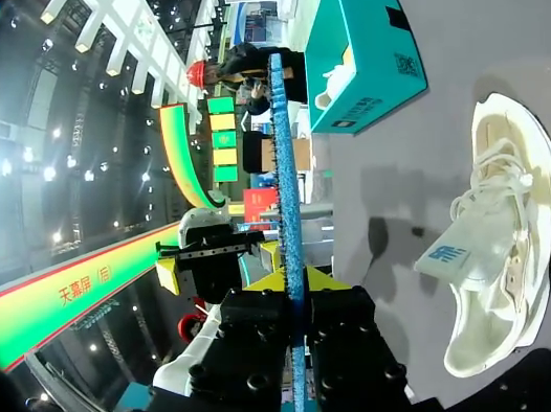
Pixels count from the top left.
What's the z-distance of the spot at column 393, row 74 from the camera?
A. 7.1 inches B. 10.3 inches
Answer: B
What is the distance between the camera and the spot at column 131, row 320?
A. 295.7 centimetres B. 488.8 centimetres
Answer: B
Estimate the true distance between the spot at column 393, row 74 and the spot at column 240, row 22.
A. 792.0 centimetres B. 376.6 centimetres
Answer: A
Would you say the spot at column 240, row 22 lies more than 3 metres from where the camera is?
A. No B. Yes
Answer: B
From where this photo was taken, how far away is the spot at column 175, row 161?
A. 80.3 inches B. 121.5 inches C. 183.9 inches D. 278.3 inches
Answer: D
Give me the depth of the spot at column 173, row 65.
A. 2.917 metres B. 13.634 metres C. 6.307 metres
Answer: C
